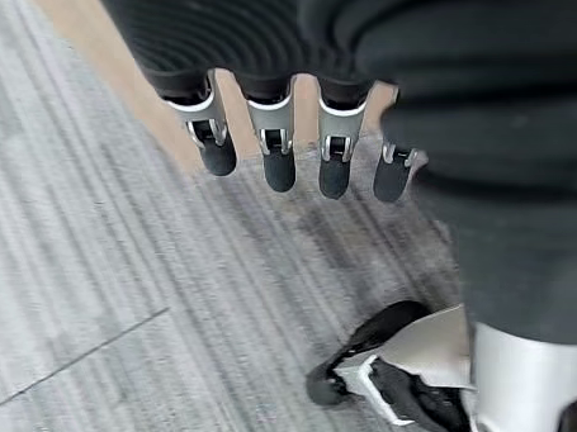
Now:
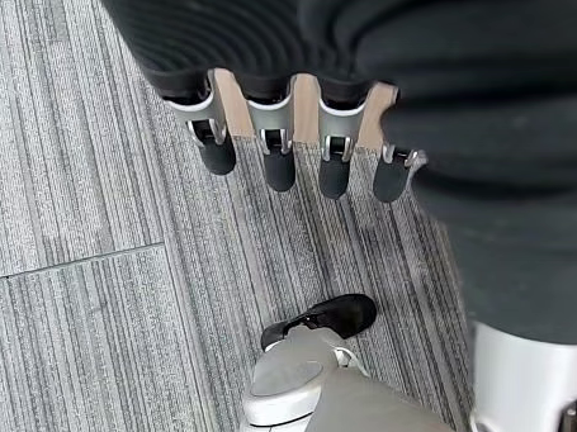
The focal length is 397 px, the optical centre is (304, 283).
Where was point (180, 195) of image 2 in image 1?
[173, 251]
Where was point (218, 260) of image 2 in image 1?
[233, 309]
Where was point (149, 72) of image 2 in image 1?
on the gripper
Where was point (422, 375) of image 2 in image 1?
hidden
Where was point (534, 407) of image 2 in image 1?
on the gripper
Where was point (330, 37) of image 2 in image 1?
on the gripper
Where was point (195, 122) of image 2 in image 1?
on the gripper
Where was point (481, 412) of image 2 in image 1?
on the gripper
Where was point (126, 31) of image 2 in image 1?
on the gripper
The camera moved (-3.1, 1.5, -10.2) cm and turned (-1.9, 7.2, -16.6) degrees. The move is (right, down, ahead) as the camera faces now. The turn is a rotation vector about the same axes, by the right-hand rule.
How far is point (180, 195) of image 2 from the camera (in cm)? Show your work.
Match in image 1: (173, 251)
Lens distortion: small
With the camera's turn undone = (173, 251) rotated by (1.9, -7.2, 16.6) degrees = (133, 190)
Shift in x = 133 − 180 = -47 px
Pixels from centre = 133 − 304 = -171 px
Depth = (focal length × move right − pixels from centre × move ahead) / shift = (397 × (-3.1) − (-171) × (-10.2)) / (-47) = (-1230.7 − 1744.2) / (-47) = -2974.9 / (-47) = 63.3 cm
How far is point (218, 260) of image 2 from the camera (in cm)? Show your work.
Match in image 1: (233, 309)
Lens distortion: small
With the camera's turn undone = (233, 309) rotated by (1.9, -7.2, 16.6) degrees = (178, 267)
Shift in x = 178 − 218 = -40 px
Pixels from centre = 178 − 304 = -126 px
Depth = (focal length × move right − pixels from centre × move ahead) / shift = (397 × (-3.1) − (-126) × (-10.2)) / (-40) = (-1230.7 − 1285.2) / (-40) = -2515.9 / (-40) = 62.9 cm
